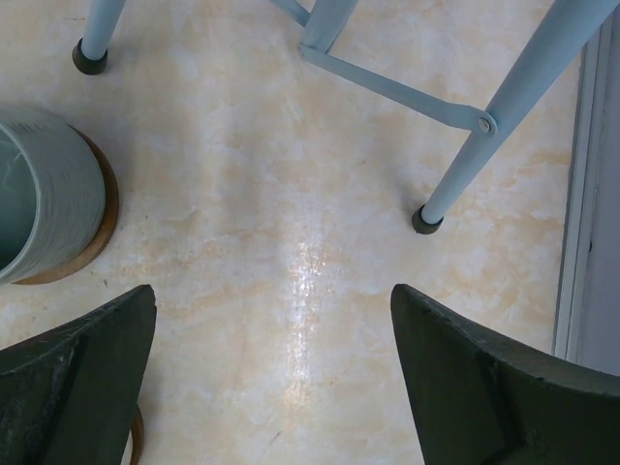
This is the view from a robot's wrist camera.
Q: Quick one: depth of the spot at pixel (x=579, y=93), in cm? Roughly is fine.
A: 34
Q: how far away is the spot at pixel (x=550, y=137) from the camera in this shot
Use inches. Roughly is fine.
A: 13
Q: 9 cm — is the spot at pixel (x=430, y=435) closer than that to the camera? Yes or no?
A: No.
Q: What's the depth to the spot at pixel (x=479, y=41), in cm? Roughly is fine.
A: 32
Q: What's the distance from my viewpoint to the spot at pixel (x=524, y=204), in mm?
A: 332
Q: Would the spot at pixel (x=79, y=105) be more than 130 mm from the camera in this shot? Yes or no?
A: Yes.
